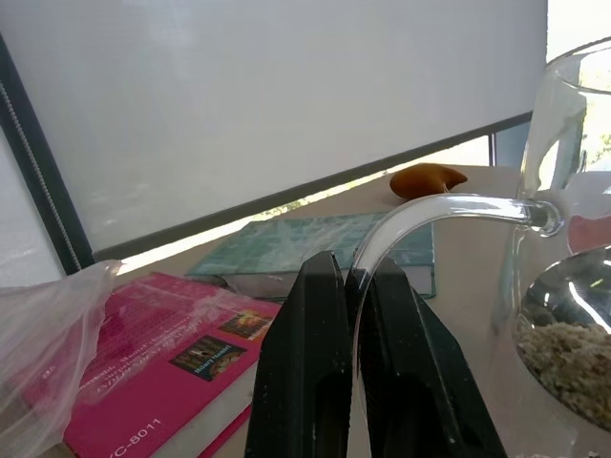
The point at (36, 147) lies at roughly 0.595 meters from the camera.
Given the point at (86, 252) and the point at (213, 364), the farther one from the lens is the point at (86, 252).
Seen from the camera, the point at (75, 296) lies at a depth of 0.262 meters.
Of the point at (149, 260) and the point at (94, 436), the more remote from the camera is the point at (149, 260).
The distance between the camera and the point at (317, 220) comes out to 0.500 meters.
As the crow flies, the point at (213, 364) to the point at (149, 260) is 0.508 meters.
